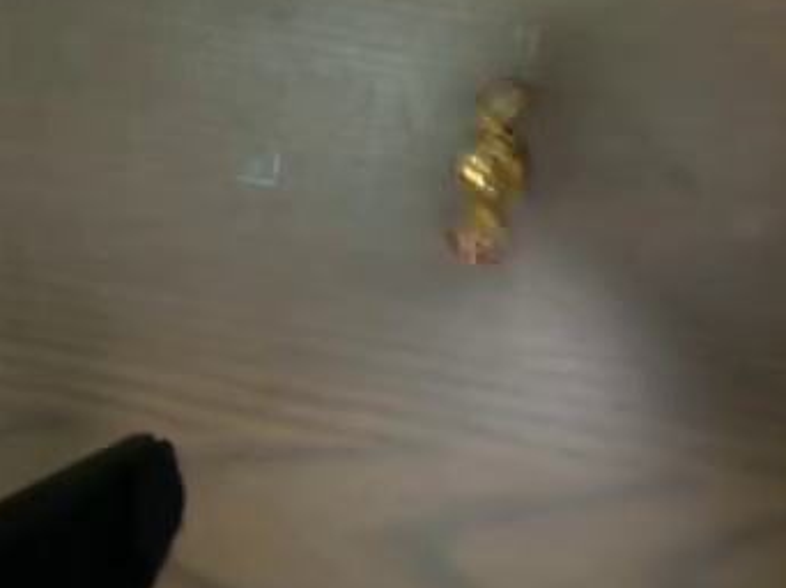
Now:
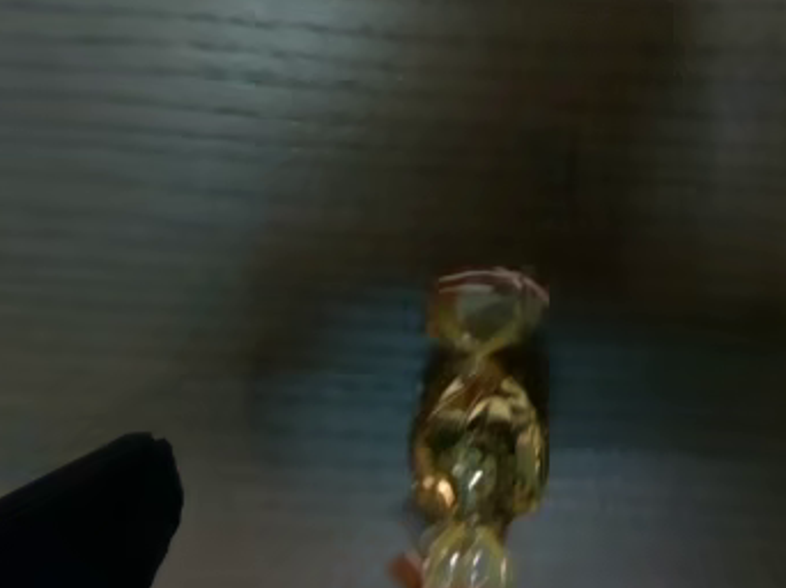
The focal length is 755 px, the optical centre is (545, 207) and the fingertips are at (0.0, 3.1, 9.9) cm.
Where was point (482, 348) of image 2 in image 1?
[497, 118]
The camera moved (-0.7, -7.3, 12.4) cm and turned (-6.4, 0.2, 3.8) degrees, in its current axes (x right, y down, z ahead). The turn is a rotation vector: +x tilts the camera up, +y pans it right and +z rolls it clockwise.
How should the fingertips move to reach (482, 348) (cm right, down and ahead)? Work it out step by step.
In image 1: (497, 118)
Lens distortion: small
Corrected for the turn = (497, 118) rotated by (6.4, -0.2, -3.8) degrees = (485, 35)
Disparity in y = 35 - 348 = -313 px
Pixels from centre = 35 - 207 = -172 px
Depth = (focal length * move down - pixels from centre * move ahead) / disparity = (755 * (-7.3) - (-172) * 12.4) / (-313) = (-5511.5 - (-2132.8)) / (-313) = -3378.7 / (-313) = 10.8 cm
Right of the camera = (x - centre x) * depth / focal length = (482 - 545) * 10.8 / 755 = -0.9 cm
Down from the camera = (y - centre y) * depth / focal length = (348 - 207) * 10.8 / 755 = 2.0 cm
From the fingertips = (right, down, depth) - fingertips = (-0.9, 2.0, 10.8) - (0.0, 3.1, 9.9) = (-0.9, -1.1, 0.9) cm
If I closed now, would that point be between the fingertips? maybe
